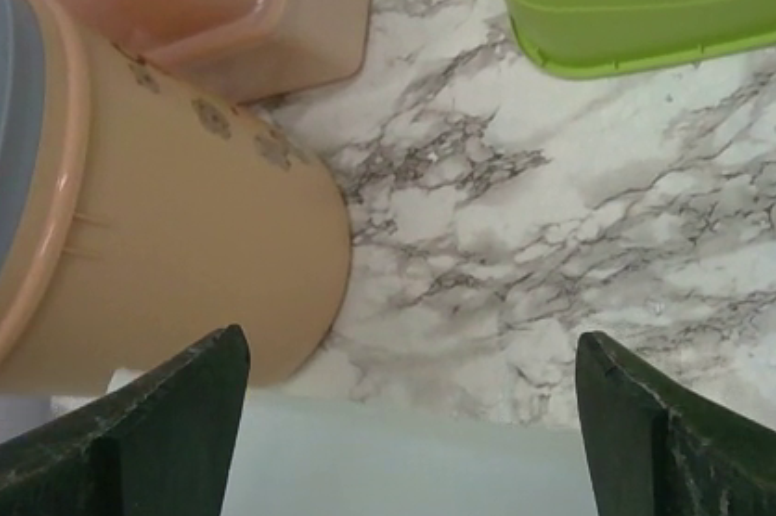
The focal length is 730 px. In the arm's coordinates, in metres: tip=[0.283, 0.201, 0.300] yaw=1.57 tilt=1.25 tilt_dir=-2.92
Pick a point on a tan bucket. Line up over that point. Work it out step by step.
Tan bucket: pixel (171, 232)
Spot straight below the gripper: (736, 428)
Offset right in the image: about -0.234 m
Offset up in the image: about 0.106 m
Image right, in the arm's axes = (cos(yaw), sin(yaw)) = (cos(1.57), sin(1.57)) = (0.001, 1.000)
Image up, in the arm's axes = (-sin(yaw), cos(yaw)) = (-1.000, 0.001)
Move = offset right * image right + offset up * image up = -0.234 * (0.001, 1.000) + 0.106 * (-1.000, 0.001) = (-0.106, -0.234) m
Goal = tip + move = (0.283, 0.201) + (-0.106, -0.234) = (0.177, -0.033) m
Distance to move = sqrt((-0.106)^2 + (-0.234)^2) = 0.257 m
Already lined up (within 0.02 m)? 0.257 >= 0.02, so no
